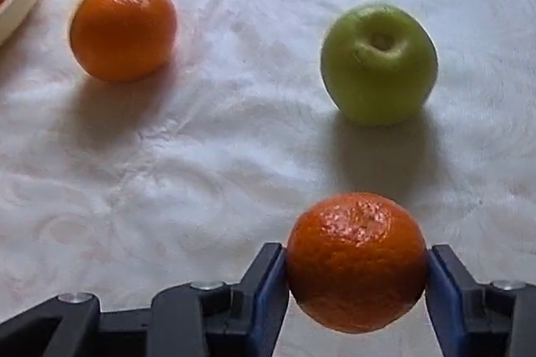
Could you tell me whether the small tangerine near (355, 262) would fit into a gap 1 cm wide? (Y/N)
N
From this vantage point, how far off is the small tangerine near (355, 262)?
around 12.4 cm
